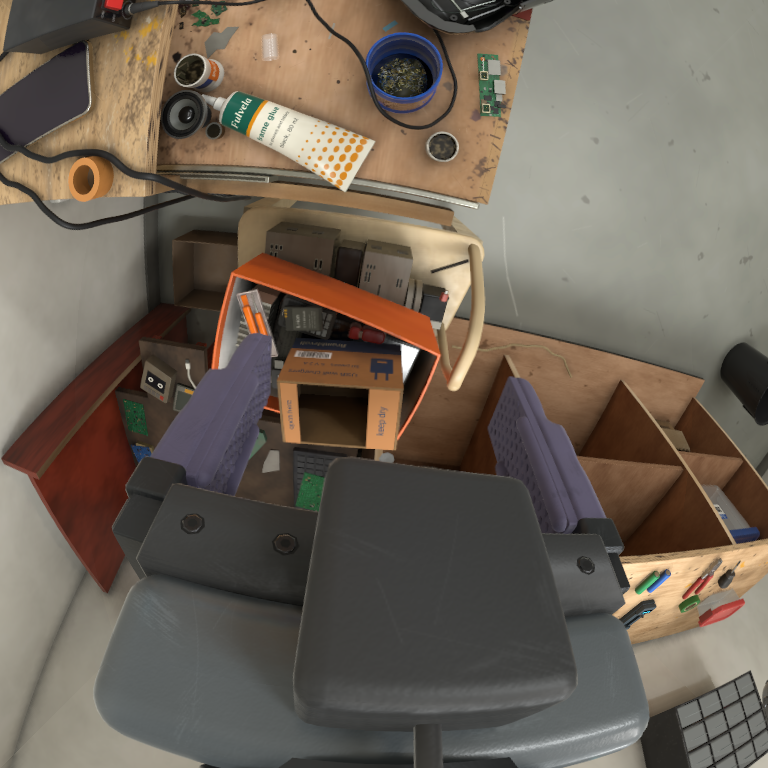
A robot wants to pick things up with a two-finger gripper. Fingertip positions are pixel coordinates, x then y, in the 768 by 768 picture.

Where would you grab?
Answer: [[431, 173], [454, 122]]

